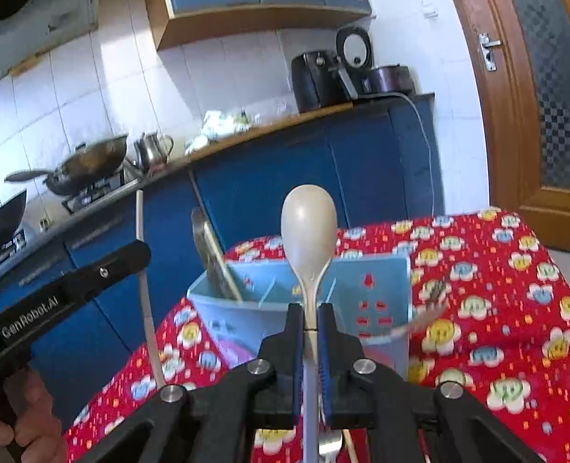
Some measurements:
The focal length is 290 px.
the light blue utensil box near <353, 288> camera range (centimeters) = 24.3
the knife near <213, 256> camera range (centimeters) = 28.0
the fork near <428, 317> camera range (centimeters) = 15.4
the cream spoon near <309, 228> camera range (centimeters) = 13.1
the red smiley tablecloth near <515, 335> camera range (centimeters) = 19.5
the point at <283, 276> camera range (centimeters) = 26.4
the point at <148, 162> camera distance (centimeters) = 98.3
